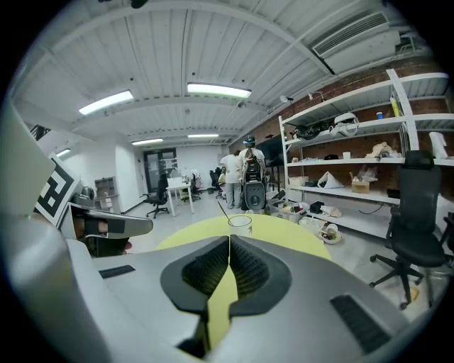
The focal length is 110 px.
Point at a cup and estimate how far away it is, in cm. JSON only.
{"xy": [245, 228], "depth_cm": 33.8}
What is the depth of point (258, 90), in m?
2.375
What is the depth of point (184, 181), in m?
3.169
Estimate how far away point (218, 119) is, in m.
4.040
